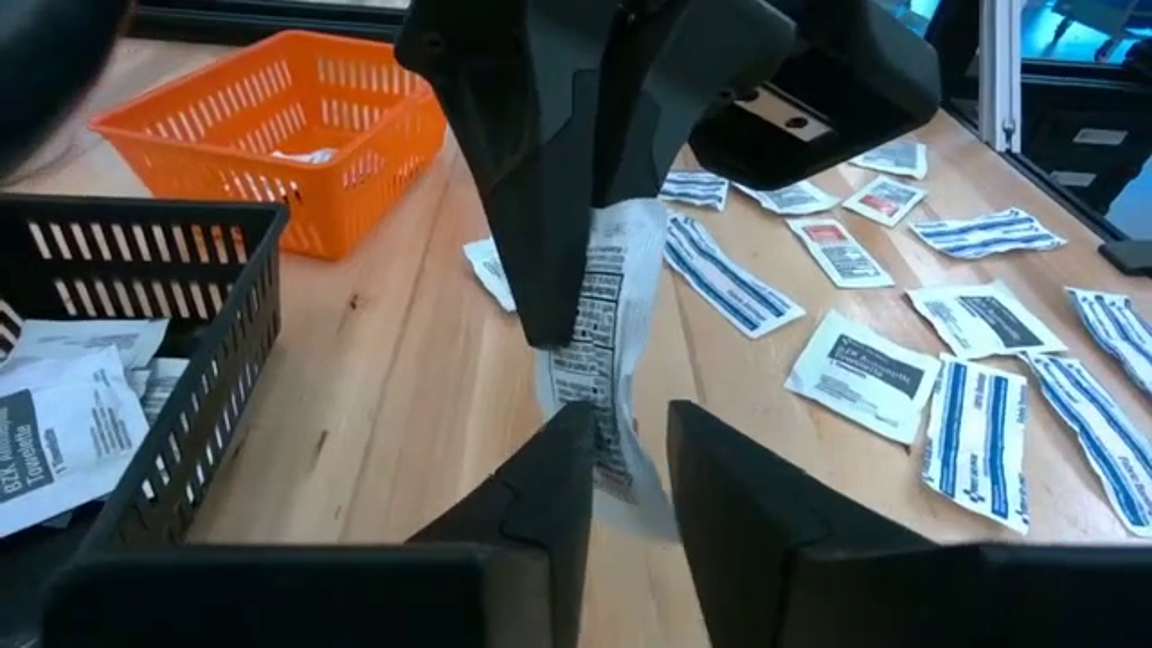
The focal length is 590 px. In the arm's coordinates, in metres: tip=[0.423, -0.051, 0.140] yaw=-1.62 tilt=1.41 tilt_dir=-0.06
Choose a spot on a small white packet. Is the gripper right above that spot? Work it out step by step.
Small white packet: pixel (753, 306)
Going straight down, the gripper lands at: (633, 431)
Error right in the image ~ 0.074 m
Error up in the image ~ 0.159 m
Image right, in the arm's axes = (cos(yaw), sin(yaw)) = (cos(-1.62), sin(-1.62)) = (-0.049, -0.999)
Image up, in the arm's axes = (-sin(yaw), cos(yaw)) = (0.999, -0.049)
Move = error right * image right + error up * image up = 0.074 * (-0.049, -0.999) + 0.159 * (0.999, -0.049) = (0.155, -0.082) m
New position = tip + move = (0.423, -0.051) + (0.155, -0.082) = (0.578, -0.133) m
Distance to move = sqrt(0.155**2 + (-0.082)**2) = 0.175 m
Lined up (within 0.02 m)? 0.175 >= 0.02, so no
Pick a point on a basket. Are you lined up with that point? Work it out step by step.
Basket: pixel (310, 92)
Going straight down, the gripper lands at: (633, 431)
Error right in the image ~ -0.181 m
Error up in the image ~ 0.306 m
Image right, in the arm's axes = (cos(yaw), sin(yaw)) = (cos(-1.62), sin(-1.62)) = (-0.049, -0.999)
Image up, in the arm's axes = (-sin(yaw), cos(yaw)) = (0.999, -0.049)
Move = error right * image right + error up * image up = -0.181 * (-0.049, -0.999) + 0.306 * (0.999, -0.049) = (0.315, 0.166) m
New position = tip + move = (0.423, -0.051) + (0.315, 0.166) = (0.738, 0.115) m
Distance to move = sqrt(0.315**2 + 0.166**2) = 0.356 m
Lined up (within 0.02 m)? 0.356 >= 0.02, so no
